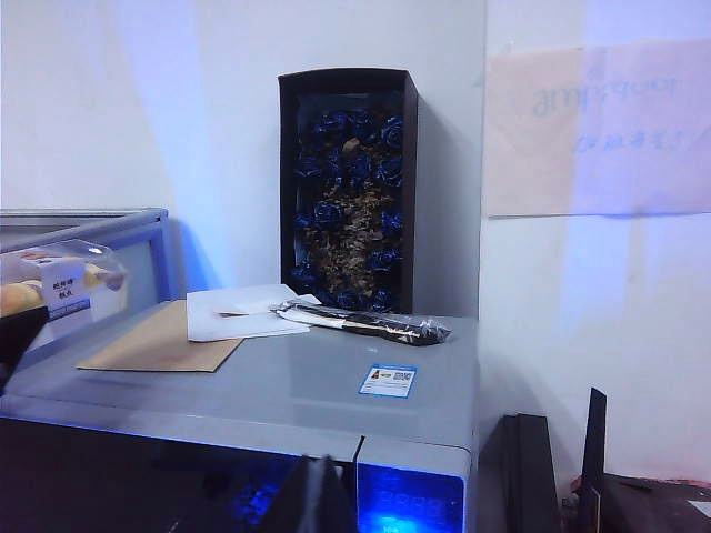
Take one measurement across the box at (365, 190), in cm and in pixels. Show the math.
True size ≈ 22.5 cm
Edge pixels: (280, 190), (414, 190)
Size in the image = 414 - 280 = 134 px
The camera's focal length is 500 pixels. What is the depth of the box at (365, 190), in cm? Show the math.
Depth = focal length · true size / size in the image = 500 · 22.5 / 134 = 84.0 cm
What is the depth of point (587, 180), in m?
0.678
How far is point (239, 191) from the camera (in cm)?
99.7
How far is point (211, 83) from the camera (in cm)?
95.8
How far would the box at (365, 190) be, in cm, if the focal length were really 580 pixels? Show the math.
Depth = focal length · true size / size in the image = 580 · 22.5 / 134 = 97.4 cm
